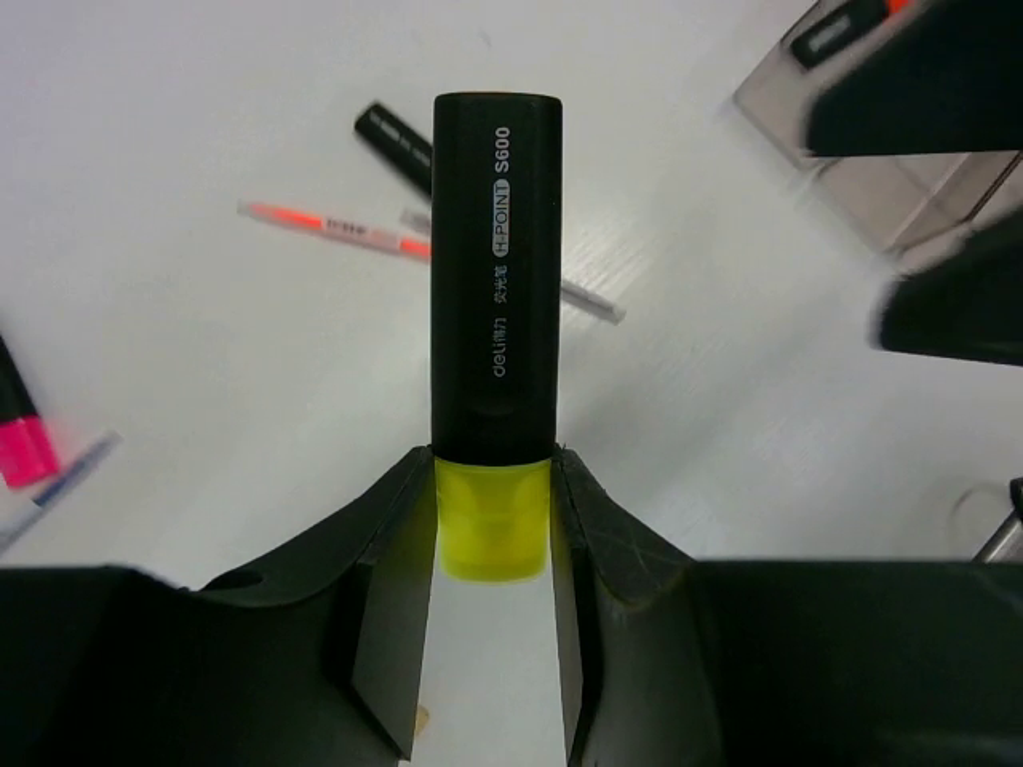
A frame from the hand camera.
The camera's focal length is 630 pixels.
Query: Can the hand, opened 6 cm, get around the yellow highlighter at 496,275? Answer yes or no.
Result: yes
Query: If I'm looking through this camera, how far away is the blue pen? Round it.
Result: 34 cm
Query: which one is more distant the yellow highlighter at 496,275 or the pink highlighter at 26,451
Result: the pink highlighter
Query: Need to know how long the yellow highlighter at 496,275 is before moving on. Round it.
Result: 10 cm
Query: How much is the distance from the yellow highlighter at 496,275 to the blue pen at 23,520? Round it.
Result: 36 cm
